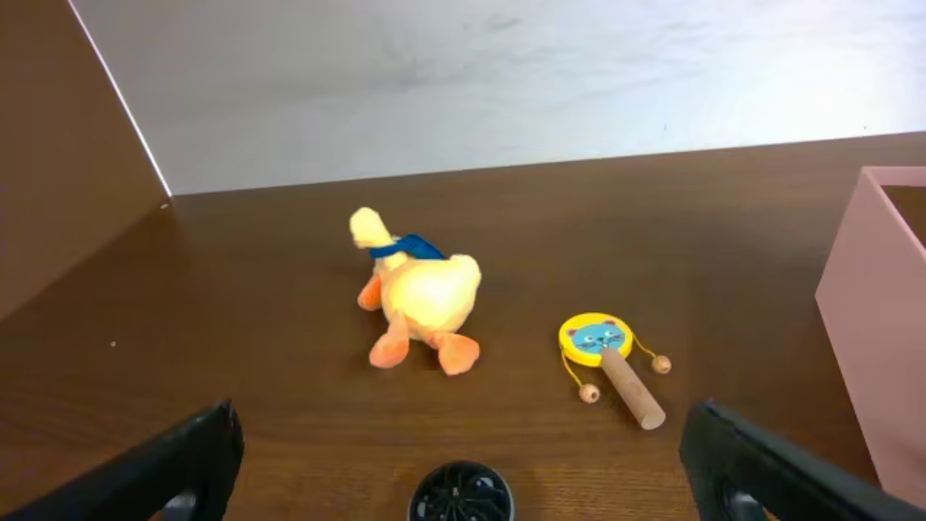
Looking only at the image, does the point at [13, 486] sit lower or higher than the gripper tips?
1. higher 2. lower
2
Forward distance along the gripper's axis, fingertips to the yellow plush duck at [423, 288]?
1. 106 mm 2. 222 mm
2
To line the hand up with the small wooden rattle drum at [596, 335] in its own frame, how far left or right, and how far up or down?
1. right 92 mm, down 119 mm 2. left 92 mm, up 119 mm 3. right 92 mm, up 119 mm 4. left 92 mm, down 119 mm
1
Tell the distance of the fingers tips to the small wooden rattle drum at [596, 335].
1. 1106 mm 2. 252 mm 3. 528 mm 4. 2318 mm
2
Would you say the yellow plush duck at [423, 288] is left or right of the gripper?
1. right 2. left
2
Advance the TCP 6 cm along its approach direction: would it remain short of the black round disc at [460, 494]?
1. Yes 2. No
1
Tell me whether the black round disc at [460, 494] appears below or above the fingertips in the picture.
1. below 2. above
1
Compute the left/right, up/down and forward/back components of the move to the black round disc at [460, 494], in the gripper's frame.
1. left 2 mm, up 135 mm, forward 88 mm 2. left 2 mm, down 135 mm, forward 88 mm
2
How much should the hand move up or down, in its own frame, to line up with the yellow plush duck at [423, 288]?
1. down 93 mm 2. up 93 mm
1
